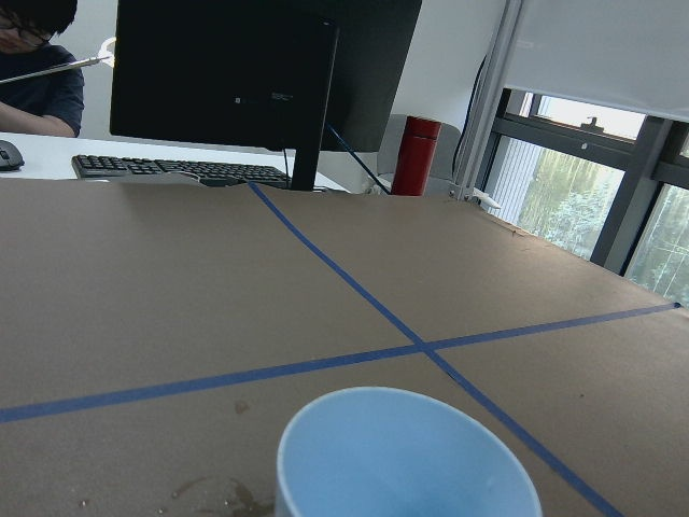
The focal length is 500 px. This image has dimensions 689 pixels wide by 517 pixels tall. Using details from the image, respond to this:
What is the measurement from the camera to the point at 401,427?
0.178 m

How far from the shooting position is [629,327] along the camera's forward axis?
497 mm

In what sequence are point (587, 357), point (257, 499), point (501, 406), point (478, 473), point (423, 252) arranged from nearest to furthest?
point (478, 473)
point (257, 499)
point (501, 406)
point (587, 357)
point (423, 252)

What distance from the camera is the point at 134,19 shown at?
63.2 centimetres

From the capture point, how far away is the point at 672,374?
16.62 inches

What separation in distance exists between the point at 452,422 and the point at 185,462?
13.9 cm

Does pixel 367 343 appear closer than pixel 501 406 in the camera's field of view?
No

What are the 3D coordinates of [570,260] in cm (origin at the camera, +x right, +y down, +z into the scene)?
(30.5, 0.5, 67.3)

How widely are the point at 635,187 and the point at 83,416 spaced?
83.32 inches

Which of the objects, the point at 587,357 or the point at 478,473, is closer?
the point at 478,473

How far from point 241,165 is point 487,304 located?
2.712ft

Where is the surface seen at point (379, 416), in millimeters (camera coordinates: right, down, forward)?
(12, 57, 177)

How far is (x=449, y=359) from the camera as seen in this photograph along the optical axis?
374 mm

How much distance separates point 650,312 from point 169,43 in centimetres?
68.4

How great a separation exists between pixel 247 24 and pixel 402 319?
1.732 ft

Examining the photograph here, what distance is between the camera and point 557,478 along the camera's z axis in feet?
0.914

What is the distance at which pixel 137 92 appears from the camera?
0.675 meters

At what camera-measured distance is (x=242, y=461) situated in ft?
0.809

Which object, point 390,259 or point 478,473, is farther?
point 390,259

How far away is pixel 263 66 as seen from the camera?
0.765 m

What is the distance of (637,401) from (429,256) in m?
0.260

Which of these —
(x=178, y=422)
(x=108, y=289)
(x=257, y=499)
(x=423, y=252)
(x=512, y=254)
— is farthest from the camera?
(x=512, y=254)

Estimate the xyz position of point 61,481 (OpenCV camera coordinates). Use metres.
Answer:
(-0.124, 0.099, 0.217)
